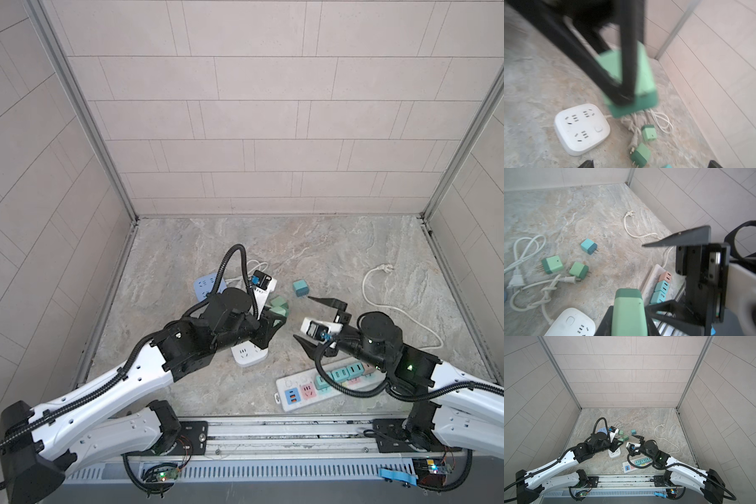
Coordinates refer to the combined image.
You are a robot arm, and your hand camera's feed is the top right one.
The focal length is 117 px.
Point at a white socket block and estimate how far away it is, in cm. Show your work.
Location: (582, 129)
Opposite edges: (570, 107), (592, 148)
Apparent size = sqrt((592 - 570)**2 + (148 - 107)**2) = 47 px
Real size ~ 10.1 cm
Distance from the camera = focal length * real size / apparent size = 117 * 10.1 / 47 = 25.1 cm
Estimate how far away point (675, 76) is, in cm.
77.0
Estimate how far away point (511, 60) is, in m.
0.29
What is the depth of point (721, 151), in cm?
56.1
